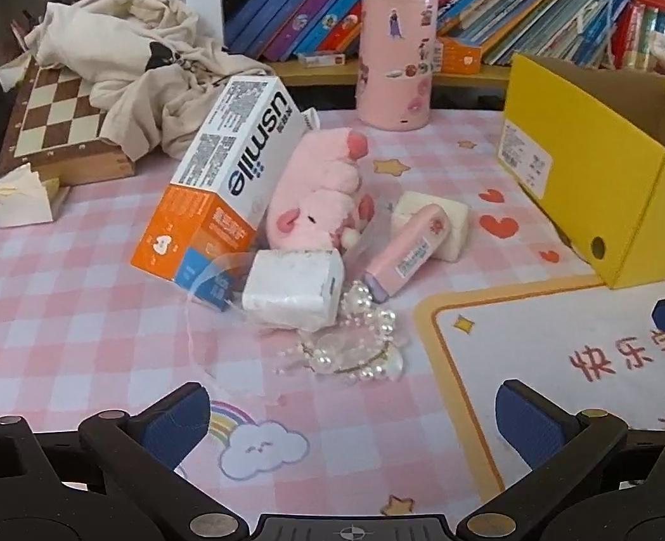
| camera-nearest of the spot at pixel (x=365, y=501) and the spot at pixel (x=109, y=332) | The spot at pixel (x=365, y=501) |
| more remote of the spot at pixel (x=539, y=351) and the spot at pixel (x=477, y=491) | The spot at pixel (x=539, y=351) |
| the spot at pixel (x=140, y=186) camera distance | 422 millimetres |
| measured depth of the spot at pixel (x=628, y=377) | 252 millimetres |
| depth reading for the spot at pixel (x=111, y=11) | 426 millimetres |
